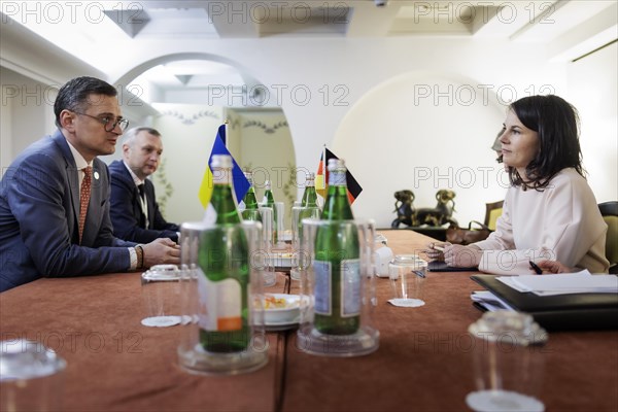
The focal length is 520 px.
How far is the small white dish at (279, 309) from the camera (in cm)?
102.7
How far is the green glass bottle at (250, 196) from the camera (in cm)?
209.0
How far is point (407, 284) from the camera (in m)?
1.327
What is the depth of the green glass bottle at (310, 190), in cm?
218.2
